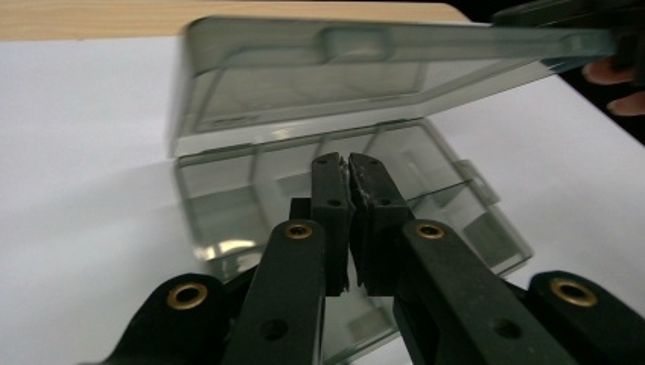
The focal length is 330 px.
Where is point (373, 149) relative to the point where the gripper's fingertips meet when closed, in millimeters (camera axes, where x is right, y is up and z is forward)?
(35, 21, 153)

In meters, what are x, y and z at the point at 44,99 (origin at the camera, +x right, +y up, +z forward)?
(-0.197, 0.059, 0.232)

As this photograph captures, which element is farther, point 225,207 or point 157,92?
point 157,92

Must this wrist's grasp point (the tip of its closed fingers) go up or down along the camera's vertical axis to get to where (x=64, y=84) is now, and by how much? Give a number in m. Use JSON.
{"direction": "up", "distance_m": 0.069}

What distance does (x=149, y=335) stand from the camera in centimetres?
4.9

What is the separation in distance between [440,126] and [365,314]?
22.1 cm

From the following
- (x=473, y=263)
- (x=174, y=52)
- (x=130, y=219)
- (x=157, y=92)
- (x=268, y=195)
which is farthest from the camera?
(x=174, y=52)

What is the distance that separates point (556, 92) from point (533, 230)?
11.61 inches

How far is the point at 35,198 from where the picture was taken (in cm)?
19.2

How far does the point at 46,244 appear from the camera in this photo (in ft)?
0.589

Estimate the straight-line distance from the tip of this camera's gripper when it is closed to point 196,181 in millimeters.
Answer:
140

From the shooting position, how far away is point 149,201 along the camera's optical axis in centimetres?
21.0

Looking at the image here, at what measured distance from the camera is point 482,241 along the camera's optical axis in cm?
24.3

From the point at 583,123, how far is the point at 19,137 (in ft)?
1.950

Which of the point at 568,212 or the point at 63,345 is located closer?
the point at 63,345

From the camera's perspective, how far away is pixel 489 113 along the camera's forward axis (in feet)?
1.267

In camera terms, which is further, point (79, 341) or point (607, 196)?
point (607, 196)

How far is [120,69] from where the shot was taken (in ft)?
0.881

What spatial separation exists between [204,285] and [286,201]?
0.175 m

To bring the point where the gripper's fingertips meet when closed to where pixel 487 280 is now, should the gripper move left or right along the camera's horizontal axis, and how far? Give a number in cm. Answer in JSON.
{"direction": "right", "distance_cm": 2.4}

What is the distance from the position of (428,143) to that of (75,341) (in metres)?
0.259

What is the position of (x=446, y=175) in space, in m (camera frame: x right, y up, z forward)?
(0.095, 0.005, 0.253)

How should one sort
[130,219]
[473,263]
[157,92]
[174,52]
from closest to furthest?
[473,263], [130,219], [157,92], [174,52]

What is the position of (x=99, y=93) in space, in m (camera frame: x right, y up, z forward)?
(-0.169, 0.068, 0.248)

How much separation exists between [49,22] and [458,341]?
41.5 cm

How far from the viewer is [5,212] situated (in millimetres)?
183

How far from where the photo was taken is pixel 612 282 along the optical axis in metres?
0.282
